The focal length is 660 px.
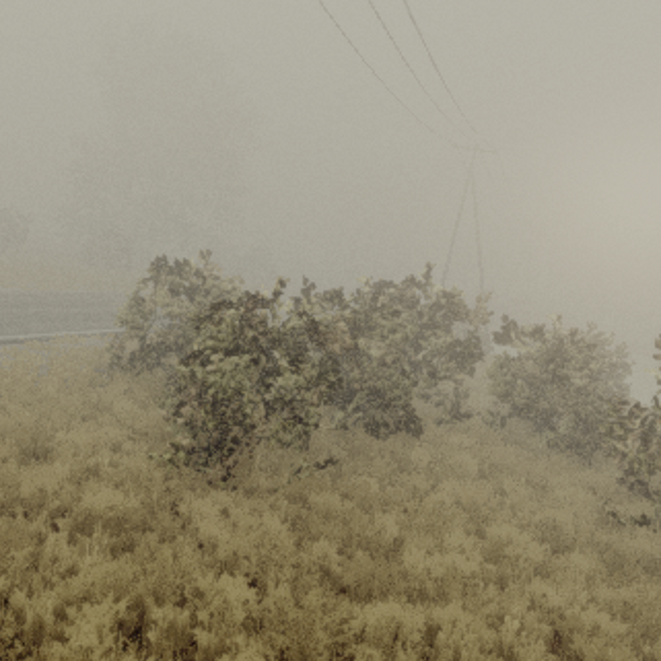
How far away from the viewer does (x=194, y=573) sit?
6.97 m

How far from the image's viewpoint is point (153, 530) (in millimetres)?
8355

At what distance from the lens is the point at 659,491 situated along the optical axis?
11.7m

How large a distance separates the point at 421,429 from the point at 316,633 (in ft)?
22.9

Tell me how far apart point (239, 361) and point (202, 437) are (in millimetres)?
2316

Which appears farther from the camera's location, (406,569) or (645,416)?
(645,416)

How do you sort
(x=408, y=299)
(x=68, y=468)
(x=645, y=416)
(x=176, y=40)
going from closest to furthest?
(x=68, y=468) → (x=645, y=416) → (x=408, y=299) → (x=176, y=40)

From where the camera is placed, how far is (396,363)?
42.9 ft

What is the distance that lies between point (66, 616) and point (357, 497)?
14.0 feet

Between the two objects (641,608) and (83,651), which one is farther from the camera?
(641,608)

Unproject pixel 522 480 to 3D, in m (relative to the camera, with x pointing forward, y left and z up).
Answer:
(12.31, -3.52, -2.71)

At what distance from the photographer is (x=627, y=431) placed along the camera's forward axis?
10.9 m

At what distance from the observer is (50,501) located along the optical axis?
7856 mm

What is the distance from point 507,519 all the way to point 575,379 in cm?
492

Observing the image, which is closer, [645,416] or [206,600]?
[206,600]

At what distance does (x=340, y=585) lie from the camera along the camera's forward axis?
309 inches

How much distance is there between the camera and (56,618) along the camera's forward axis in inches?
243

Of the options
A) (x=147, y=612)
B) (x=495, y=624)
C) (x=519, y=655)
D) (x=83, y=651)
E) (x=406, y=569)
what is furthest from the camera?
(x=406, y=569)

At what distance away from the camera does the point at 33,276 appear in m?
30.8

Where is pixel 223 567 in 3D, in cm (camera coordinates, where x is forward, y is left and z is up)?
(735, 115, -252)

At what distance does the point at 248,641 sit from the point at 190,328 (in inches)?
325
